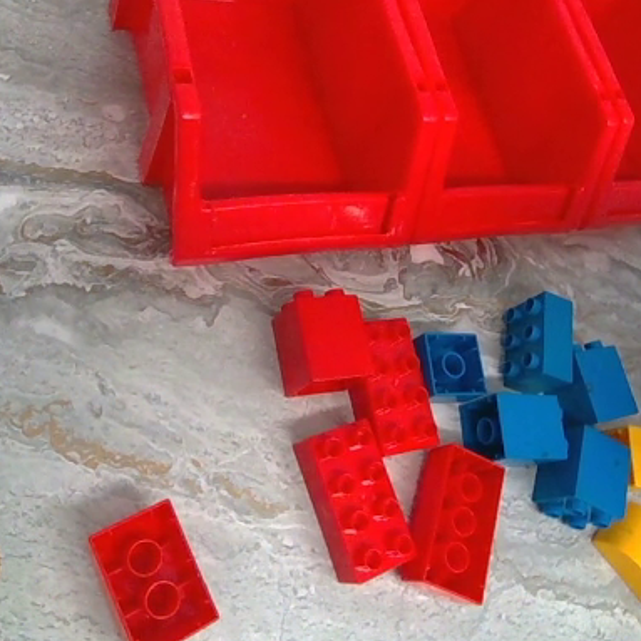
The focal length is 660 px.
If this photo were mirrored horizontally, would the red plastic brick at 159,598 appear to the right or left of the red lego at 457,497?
right
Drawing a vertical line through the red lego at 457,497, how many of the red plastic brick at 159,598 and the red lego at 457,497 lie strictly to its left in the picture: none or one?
one
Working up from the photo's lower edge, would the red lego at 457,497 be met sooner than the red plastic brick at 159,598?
no
